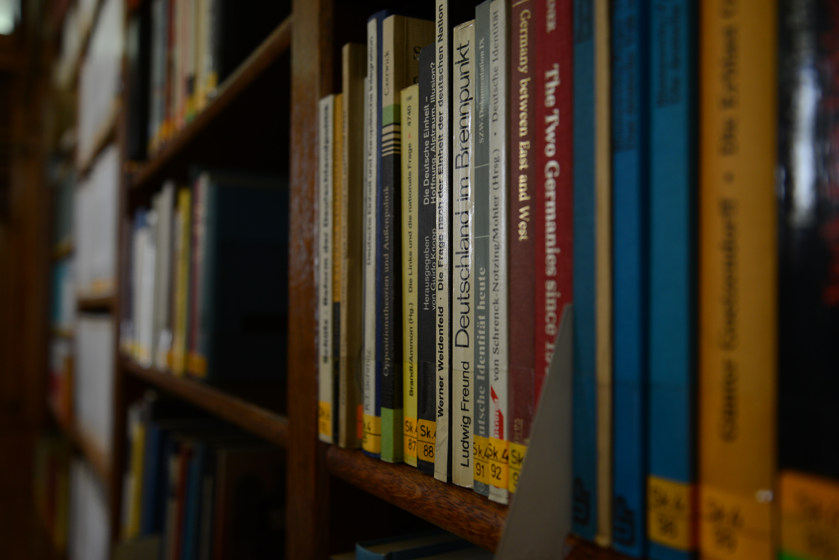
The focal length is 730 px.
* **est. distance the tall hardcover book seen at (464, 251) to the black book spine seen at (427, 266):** 1.1 in
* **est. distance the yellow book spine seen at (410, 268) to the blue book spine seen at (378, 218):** 1.4 in
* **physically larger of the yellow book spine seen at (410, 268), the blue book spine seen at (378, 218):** the blue book spine
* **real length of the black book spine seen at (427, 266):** 8.1 in
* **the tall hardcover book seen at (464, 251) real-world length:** 8.1 in
